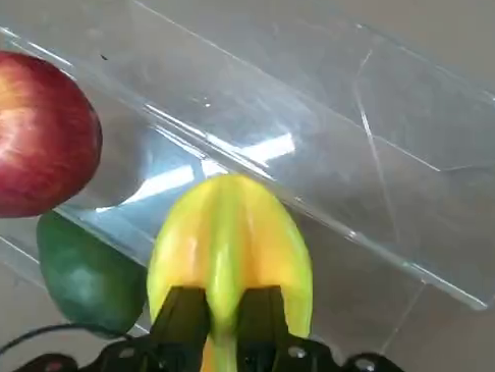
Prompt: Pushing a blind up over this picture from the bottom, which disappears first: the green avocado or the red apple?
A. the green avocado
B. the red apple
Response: A

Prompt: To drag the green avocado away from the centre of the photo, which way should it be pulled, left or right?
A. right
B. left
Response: B

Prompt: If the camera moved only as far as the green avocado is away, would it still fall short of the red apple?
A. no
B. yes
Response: A

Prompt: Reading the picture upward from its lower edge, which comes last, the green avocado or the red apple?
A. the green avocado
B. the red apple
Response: B

